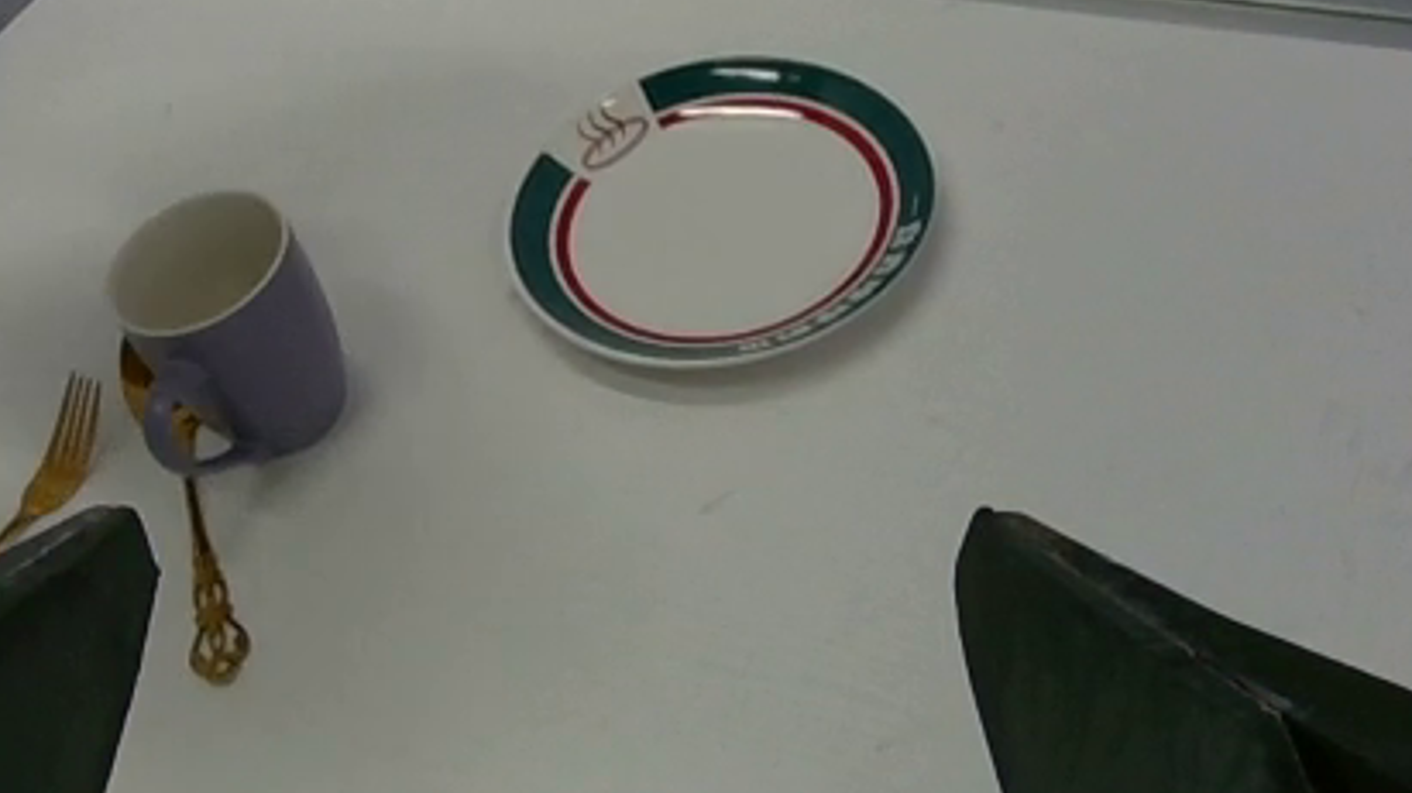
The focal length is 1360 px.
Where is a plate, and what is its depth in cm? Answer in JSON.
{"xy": [736, 204], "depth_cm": 64.8}
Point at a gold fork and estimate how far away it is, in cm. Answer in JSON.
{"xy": [63, 468], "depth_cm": 63.4}
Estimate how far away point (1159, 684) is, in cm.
9.7
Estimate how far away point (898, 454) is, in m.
0.535
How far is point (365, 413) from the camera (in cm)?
61.6
